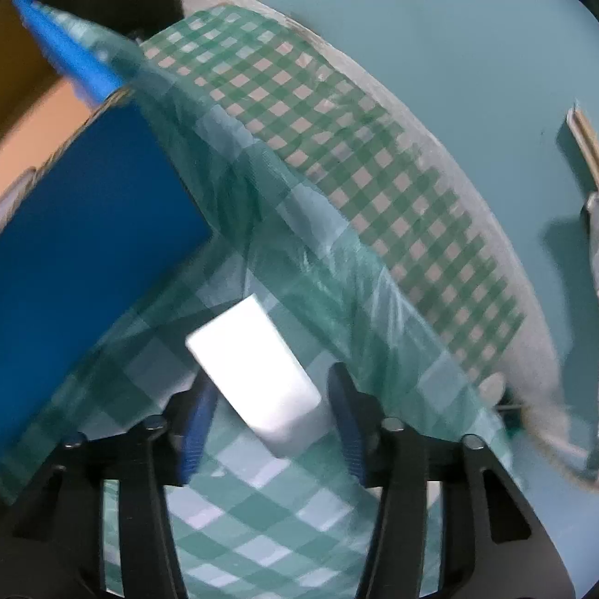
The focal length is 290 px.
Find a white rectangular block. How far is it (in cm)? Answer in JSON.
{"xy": [255, 374], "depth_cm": 9.5}
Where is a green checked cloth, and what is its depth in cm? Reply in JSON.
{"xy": [331, 153], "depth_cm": 46.3}
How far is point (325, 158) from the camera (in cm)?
46.3
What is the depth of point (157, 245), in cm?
9.6
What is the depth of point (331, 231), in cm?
14.3
